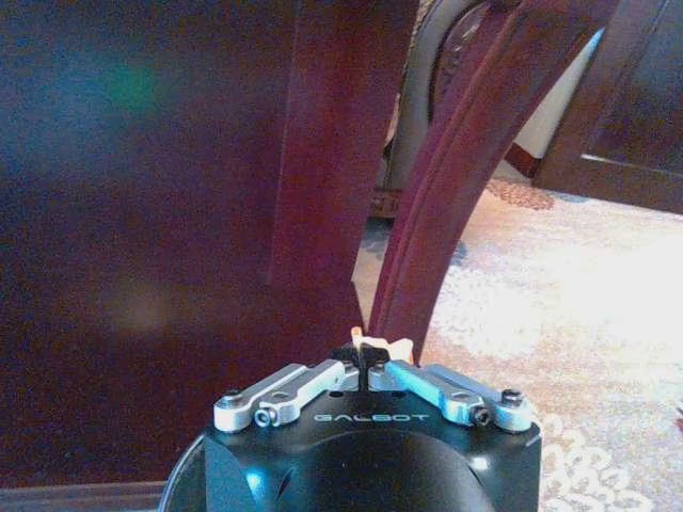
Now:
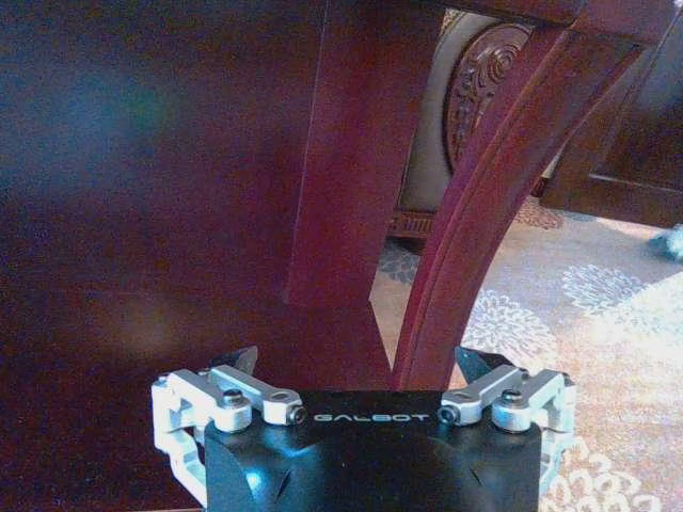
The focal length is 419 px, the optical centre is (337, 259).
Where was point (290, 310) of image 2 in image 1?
[274, 290]
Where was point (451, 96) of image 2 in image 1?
[439, 74]
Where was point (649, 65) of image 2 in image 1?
[644, 43]
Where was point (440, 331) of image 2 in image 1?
[410, 310]
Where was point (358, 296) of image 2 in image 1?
[341, 276]
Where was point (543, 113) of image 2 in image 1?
[500, 94]
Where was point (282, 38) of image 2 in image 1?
[258, 16]
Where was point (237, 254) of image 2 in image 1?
[219, 234]
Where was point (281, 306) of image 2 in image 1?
[264, 286]
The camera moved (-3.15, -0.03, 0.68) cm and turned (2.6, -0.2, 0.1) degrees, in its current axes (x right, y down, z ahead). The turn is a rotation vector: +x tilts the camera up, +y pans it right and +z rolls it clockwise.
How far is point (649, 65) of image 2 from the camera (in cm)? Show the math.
Same point in image 1: (644, 43)
Lens distortion: small
With the camera's turn undone = (644, 43) rotated by (-2.6, 0.2, -0.1) degrees = (639, 66)
Parallax in x = 639 - 649 = -10 px
Pixels from centre = 639 - 337 = 302 px
Depth = (focal length × move right - pixels from centre × move ahead) / parallax = (419 × (-3.15) - 302 × 0.68) / (-10) = (-1319.85 - 205.36) / (-10) = -1525.21 / (-10) = 152.5 cm
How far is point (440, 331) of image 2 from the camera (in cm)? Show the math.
Same point in image 1: (410, 310)
Lens distortion: small
With the camera's turn undone = (410, 310) rotated by (-2.6, 0.2, -0.1) degrees = (412, 329)
Parallax in x = 412 - 440 = -28 px
Pixels from centre = 412 - 337 = 75 px
Depth = (focal length × move right - pixels from centre × move ahead) / parallax = (419 × (-3.15) - 75 × 0.68) / (-28) = (-1319.85 - 51) / (-28) = -1370.85 / (-28) = 49.0 cm
